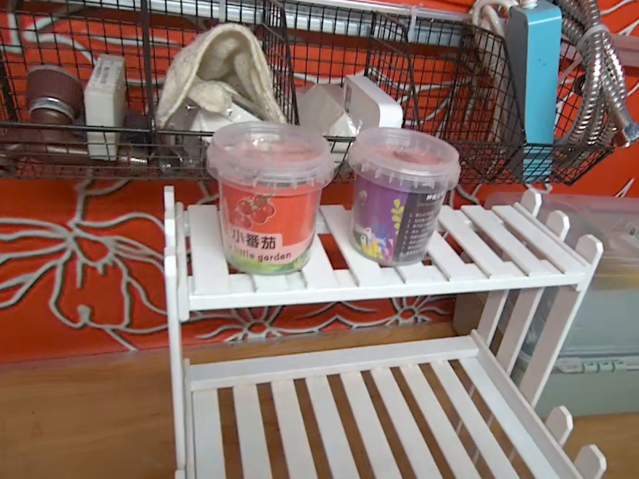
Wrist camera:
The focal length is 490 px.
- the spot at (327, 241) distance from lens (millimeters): 370
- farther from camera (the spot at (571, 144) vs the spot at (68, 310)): spot at (68, 310)
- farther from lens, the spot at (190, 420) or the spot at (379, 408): spot at (379, 408)
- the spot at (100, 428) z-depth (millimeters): 530
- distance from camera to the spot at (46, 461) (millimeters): 492
